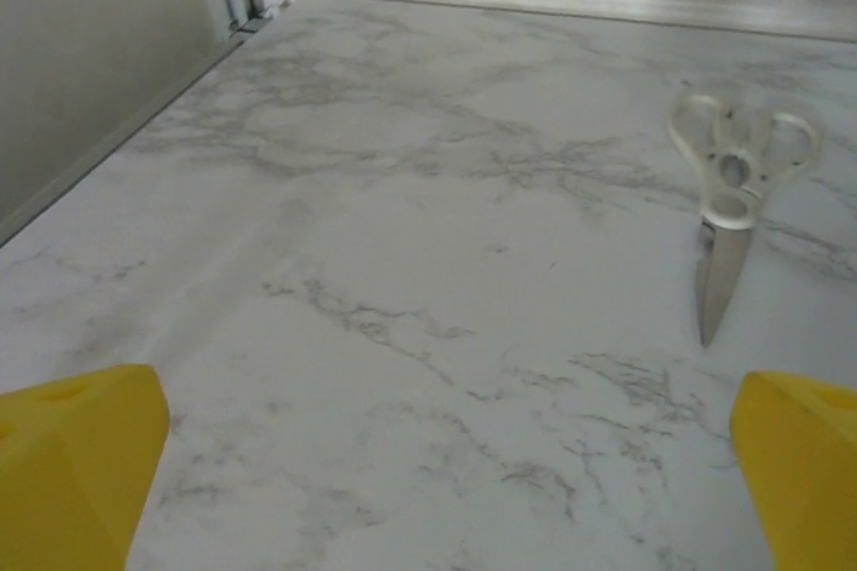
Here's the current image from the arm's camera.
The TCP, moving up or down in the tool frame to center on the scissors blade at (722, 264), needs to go 69 millimetres down.
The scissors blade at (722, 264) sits 202 millimetres from the gripper's fingertips.
